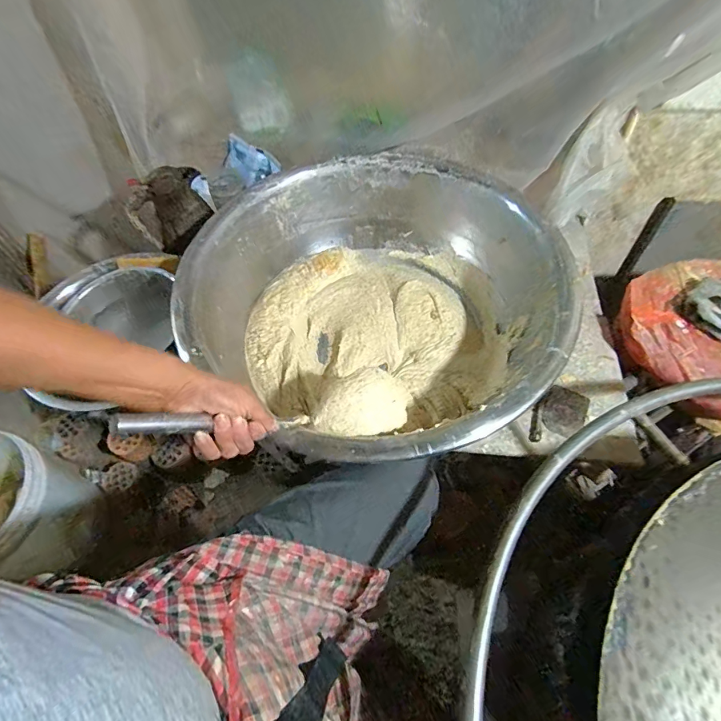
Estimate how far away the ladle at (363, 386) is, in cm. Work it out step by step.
Opposite edges: (113, 415), (408, 415)
Real size ≈ 32.9 cm
Apparent size = 408 - 113 = 295 px
Focal length ≈ 420 px
Depth = focal length · real size / apparent size = 420 · 32.9 / 295 = 46.8 cm
